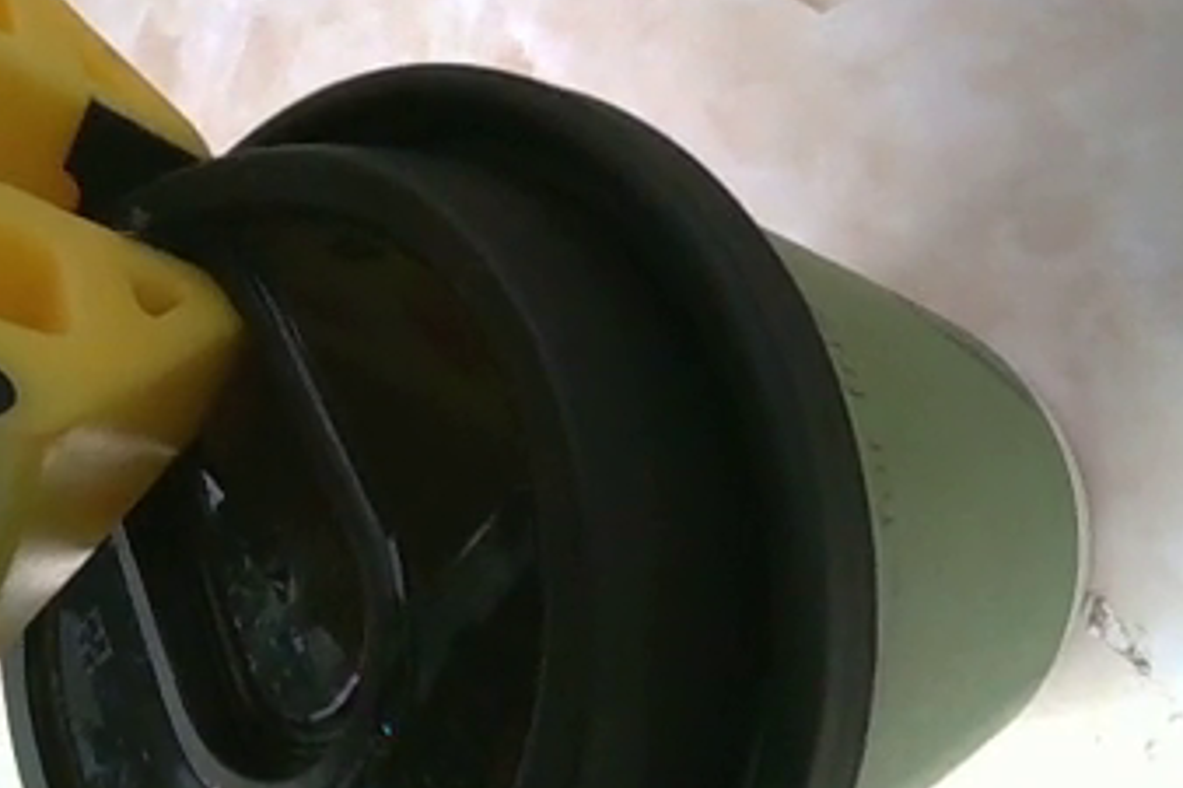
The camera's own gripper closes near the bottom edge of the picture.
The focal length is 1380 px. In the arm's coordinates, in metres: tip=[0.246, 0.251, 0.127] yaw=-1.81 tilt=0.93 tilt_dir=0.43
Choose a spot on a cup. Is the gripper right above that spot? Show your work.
Cup: at (607, 548)
Going straight down, the gripper lands at: (598, 766)
Gap right in the image ≈ 0.005 m
Gap up in the image ≈ 0.015 m
Image right, in the arm's axes = (cos(yaw), sin(yaw)) = (cos(-1.81), sin(-1.81)) = (-0.237, -0.972)
Image up, in the arm's axes = (-sin(yaw), cos(yaw)) = (0.972, -0.237)
Move = gap right × image right + gap up × image up = 0.005 × (-0.237, -0.972) + 0.015 × (0.972, -0.237) = (0.013, -0.008) m
Target = tip + move = (0.246, 0.251) + (0.013, -0.008) = (0.259, 0.243) m
Distance to move = √(0.013² + (-0.008)²) = 0.015 m
Lined up (within 0.02 m)? 0.015 < 0.02, so yes
